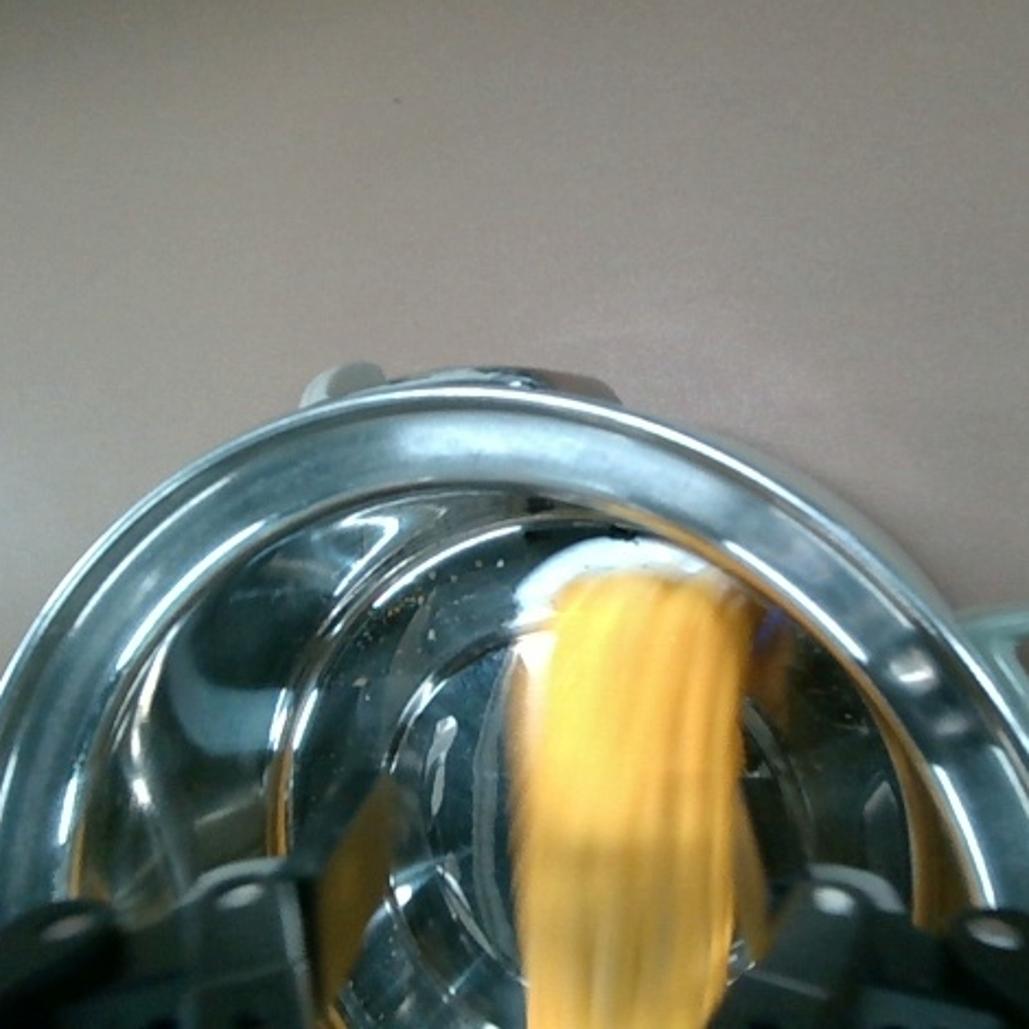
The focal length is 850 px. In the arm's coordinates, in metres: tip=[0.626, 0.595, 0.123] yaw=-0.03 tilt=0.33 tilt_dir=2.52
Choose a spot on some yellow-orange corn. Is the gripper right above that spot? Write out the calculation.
Yellow-orange corn: at (629, 791)
Going straight down, the gripper lands at: (571, 811)
Error right in the picture: about 0.012 m
Error up in the picture: about 0.004 m
Picture right, in the arm's axes = (cos(yaw), sin(yaw)) = (cos(-0.03), sin(-0.03)) = (1.000, -0.030)
Picture up, in the arm's axes = (-sin(yaw), cos(yaw)) = (0.030, 1.000)
Move = error right * picture right + error up * picture up = 0.012 * (1.000, -0.030) + 0.004 * (0.030, 1.000) = (0.012, 0.004) m
Target = tip + move = (0.626, 0.595) + (0.012, 0.004) = (0.638, 0.599) m
Length of the move = sqrt(0.012^2 + 0.004^2) = 0.013 m
Lined up (within 0.02 m)? 0.013 < 0.02, so yes
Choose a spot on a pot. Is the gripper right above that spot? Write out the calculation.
Pot: at (576, 428)
Going straight down, the gripper lands at: (571, 811)
Error right in the picture: about 0.007 m
Error up in the picture: about 0.073 m
Picture right, in the arm's axes = (cos(yaw), sin(yaw)) = (cos(-0.03), sin(-0.03)) = (1.000, -0.030)
Picture up, in the arm's axes = (-sin(yaw), cos(yaw)) = (0.030, 1.000)
Move = error right * picture right + error up * picture up = 0.007 * (1.000, -0.030) + 0.073 * (0.030, 1.000) = (0.009, 0.073) m
Target = tip + move = (0.626, 0.595) + (0.009, 0.073) = (0.635, 0.668) m
Length of the move = sqrt(0.009^2 + 0.073^2) = 0.074 m
Lined up (within 0.02 m)? 0.074 >= 0.02, so no
